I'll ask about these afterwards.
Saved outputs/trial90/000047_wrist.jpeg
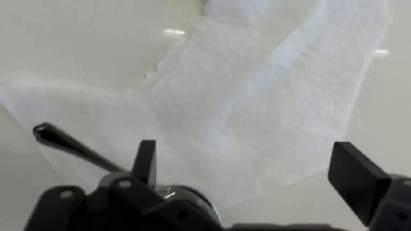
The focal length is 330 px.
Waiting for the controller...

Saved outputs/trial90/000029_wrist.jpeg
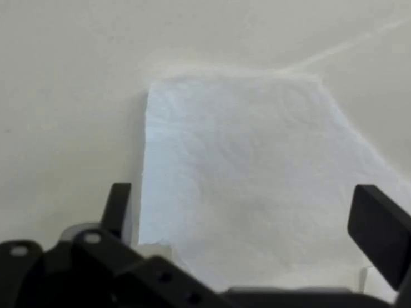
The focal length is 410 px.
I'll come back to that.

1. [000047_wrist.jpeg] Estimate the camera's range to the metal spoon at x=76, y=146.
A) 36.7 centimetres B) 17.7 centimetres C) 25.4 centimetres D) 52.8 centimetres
C
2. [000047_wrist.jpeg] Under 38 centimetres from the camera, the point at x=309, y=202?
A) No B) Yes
B
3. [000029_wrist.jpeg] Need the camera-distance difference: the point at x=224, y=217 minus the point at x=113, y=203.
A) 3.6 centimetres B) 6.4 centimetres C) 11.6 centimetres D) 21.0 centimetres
C
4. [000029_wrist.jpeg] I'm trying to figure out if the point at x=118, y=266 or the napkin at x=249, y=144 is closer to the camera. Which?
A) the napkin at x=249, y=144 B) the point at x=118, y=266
B
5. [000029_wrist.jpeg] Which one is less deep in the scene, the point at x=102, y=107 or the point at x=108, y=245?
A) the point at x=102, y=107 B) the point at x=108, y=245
B
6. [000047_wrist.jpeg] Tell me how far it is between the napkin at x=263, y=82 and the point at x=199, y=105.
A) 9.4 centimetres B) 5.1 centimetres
B
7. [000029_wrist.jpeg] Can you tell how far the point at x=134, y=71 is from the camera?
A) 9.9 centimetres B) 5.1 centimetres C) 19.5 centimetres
C
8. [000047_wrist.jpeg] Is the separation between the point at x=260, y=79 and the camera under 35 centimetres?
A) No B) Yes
B
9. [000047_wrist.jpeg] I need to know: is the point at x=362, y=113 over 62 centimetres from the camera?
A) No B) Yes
A
